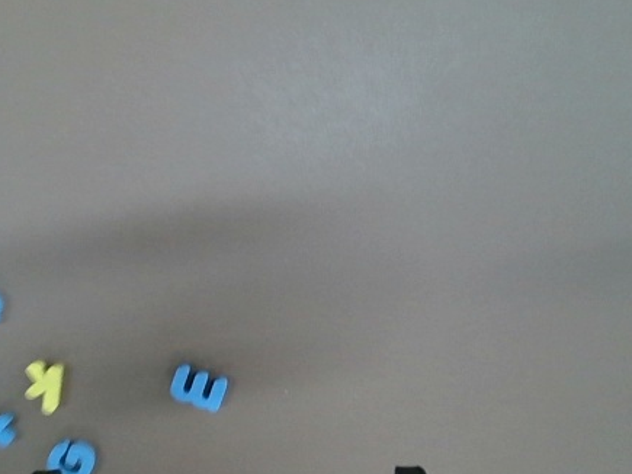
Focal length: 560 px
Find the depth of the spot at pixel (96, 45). About 0.347 m from the camera.
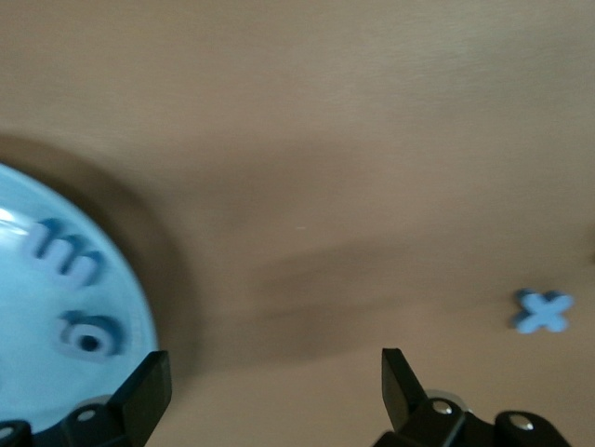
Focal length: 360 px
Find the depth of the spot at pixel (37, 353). About 0.203 m from the camera.
